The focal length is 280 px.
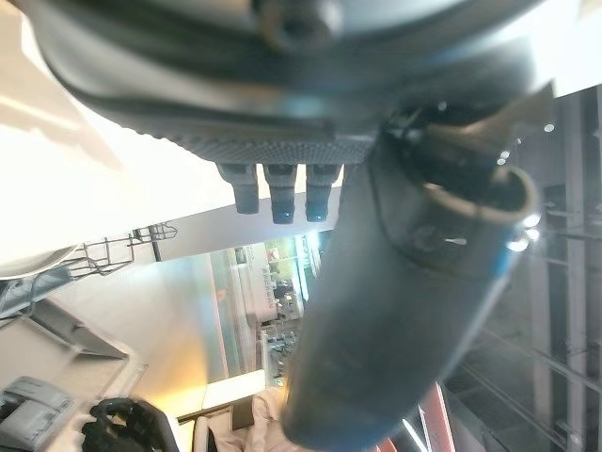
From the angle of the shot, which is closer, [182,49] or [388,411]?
[182,49]

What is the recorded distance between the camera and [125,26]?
0.135 feet

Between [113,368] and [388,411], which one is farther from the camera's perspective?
[113,368]

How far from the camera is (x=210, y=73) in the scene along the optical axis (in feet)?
0.16

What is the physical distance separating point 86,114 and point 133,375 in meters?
0.70

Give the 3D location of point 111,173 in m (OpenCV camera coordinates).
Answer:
(-0.123, -0.039, 0.173)

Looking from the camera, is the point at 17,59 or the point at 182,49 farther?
the point at 17,59

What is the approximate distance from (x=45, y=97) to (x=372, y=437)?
186 mm

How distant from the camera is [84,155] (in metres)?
0.15

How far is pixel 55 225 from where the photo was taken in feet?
0.51

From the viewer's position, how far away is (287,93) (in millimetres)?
51

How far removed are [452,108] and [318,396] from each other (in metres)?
0.09

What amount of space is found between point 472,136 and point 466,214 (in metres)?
0.01

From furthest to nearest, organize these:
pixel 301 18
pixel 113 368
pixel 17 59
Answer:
pixel 113 368 → pixel 17 59 → pixel 301 18

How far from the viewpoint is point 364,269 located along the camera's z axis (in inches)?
2.61

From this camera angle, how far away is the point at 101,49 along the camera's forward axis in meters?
0.04

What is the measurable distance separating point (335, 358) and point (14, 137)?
14.9cm

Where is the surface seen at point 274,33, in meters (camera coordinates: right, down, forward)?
(-0.006, -0.030, 0.042)

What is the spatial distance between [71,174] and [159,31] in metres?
0.15

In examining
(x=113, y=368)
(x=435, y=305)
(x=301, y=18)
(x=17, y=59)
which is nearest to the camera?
(x=301, y=18)

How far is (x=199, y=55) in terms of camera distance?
0.04 meters

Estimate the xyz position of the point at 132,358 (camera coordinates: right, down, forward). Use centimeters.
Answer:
(-44.3, 29.2, 69.8)

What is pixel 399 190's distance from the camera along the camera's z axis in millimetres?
56
